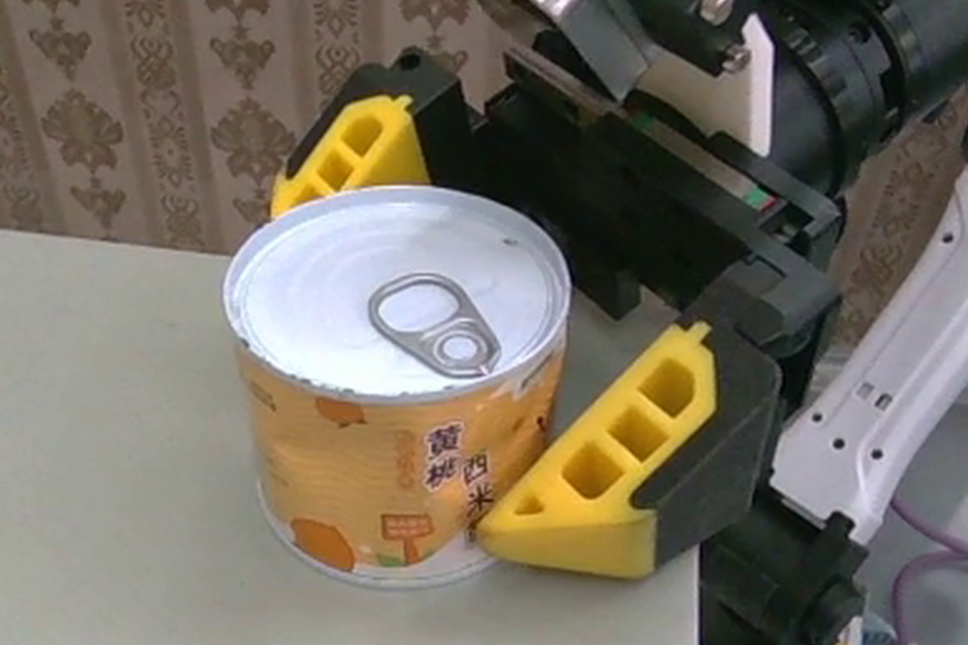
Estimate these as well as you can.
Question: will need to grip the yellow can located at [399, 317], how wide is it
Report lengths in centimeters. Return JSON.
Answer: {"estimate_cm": 6.4}

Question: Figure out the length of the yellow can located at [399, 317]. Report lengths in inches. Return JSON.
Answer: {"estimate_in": 3.6}

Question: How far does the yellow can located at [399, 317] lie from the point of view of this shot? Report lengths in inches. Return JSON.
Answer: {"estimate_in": 7.9}

